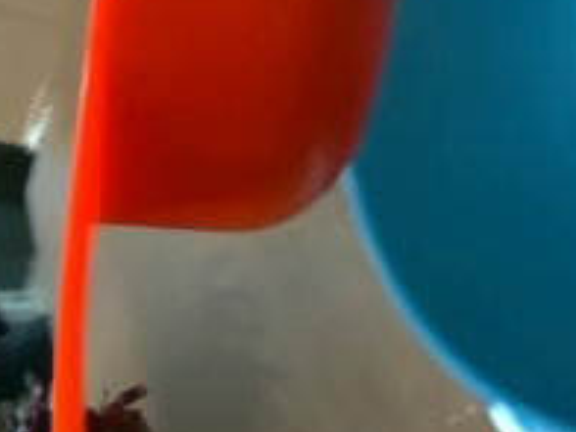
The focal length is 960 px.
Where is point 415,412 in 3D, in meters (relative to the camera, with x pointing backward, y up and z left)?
(-0.354, -0.067, -0.041)

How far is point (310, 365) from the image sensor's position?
1.385ft

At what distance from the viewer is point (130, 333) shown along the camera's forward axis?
2.088ft

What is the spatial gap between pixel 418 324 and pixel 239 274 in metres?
0.326

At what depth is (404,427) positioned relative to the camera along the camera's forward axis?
1.182ft

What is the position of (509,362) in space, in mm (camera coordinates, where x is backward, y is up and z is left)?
(-168, -23, -34)

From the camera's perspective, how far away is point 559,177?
214mm

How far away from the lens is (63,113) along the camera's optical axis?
3.046 feet

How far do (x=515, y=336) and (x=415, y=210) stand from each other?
0.035 metres

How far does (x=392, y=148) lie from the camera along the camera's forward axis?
210 mm

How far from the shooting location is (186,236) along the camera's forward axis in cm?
57.3

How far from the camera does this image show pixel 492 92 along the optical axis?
0.726 feet

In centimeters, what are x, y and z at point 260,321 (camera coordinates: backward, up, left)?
(-47.0, -5.0, 1.5)

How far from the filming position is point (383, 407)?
0.373 m

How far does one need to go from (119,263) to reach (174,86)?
59.5 cm
